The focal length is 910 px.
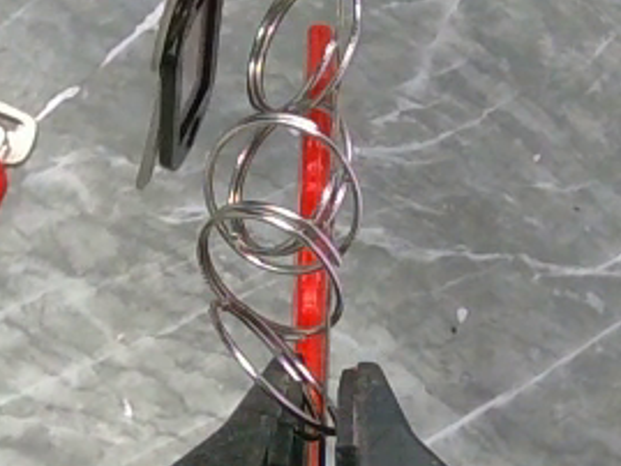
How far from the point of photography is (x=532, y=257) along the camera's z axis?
1.128ft

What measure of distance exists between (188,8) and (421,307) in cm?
20.3

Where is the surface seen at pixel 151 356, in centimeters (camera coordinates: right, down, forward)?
(-5.3, 4.2, 30.7)

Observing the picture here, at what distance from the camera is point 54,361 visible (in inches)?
11.87

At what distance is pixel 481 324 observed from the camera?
33.1cm

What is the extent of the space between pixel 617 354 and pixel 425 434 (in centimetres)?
8.3

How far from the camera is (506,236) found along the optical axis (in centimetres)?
34.5

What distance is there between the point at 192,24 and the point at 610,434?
24.3cm

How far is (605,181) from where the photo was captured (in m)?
0.361

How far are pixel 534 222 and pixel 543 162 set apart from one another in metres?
0.027

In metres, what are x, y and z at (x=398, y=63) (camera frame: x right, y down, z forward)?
(0.035, -0.068, 0.364)

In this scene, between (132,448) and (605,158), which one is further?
(605,158)

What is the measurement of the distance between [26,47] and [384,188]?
141 millimetres

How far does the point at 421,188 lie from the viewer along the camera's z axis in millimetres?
347

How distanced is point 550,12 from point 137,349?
0.733ft

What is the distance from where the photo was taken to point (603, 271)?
13.66 inches

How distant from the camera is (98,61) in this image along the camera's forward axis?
34.3cm

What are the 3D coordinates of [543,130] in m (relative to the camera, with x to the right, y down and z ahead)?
(0.095, -0.042, 0.365)

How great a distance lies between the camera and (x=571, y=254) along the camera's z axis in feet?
1.139
